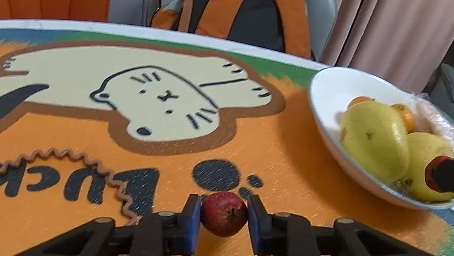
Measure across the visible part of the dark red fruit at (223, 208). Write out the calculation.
Real span ≈ 2.2 cm
Edges: (223, 191), (223, 236)
Span in pixels = 236 - 191 = 45 px
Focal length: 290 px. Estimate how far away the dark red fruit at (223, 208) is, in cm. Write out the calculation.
Distance = focal length · real span / span in pixels = 290 · 2.2 / 45 = 14.2 cm
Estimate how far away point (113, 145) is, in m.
0.215
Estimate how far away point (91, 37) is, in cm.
32.8
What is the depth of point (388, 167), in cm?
20.6
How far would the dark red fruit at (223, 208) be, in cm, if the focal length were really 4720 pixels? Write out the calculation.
Distance = focal length · real span / span in pixels = 4720 · 2.2 / 45 = 230.8 cm
